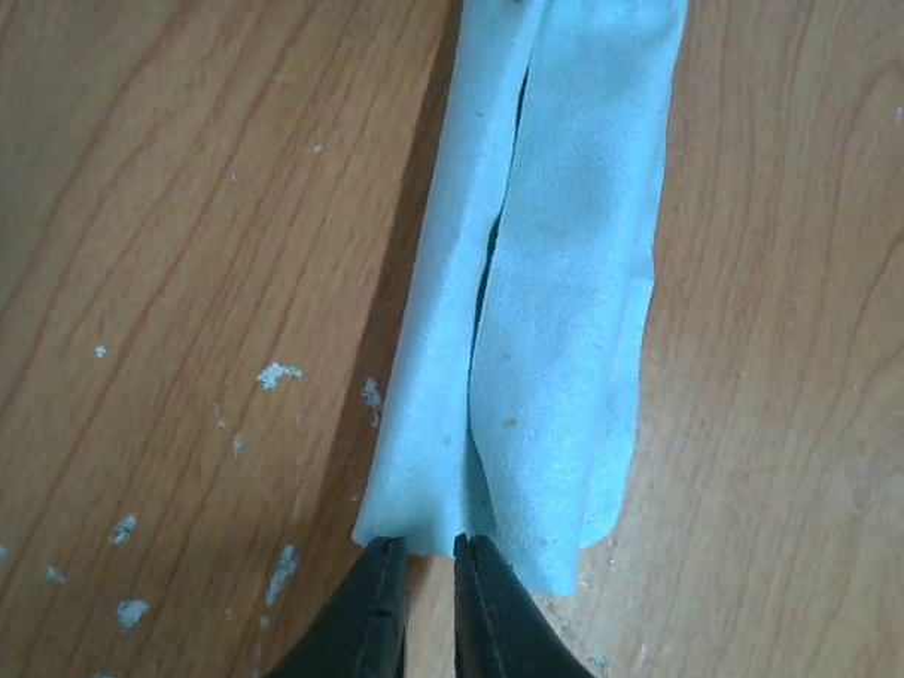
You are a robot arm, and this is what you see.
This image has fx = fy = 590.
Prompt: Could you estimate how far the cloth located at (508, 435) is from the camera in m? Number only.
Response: 0.097

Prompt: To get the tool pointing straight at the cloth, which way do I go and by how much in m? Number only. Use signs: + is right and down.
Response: (0.013, -0.019)

